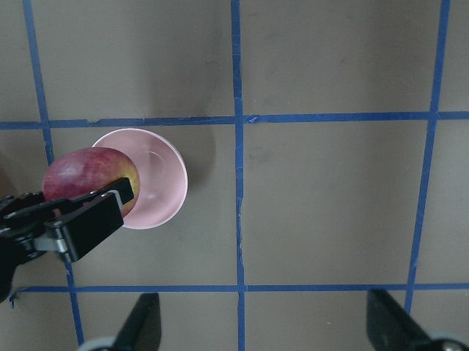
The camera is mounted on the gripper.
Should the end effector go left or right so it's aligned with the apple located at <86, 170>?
left
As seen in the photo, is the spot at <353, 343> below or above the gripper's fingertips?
below
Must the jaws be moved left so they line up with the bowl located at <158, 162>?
yep
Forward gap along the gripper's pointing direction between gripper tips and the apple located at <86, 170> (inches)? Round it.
5
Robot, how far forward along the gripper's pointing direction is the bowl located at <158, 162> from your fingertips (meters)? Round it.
0.28
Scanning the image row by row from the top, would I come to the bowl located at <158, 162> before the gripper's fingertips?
yep
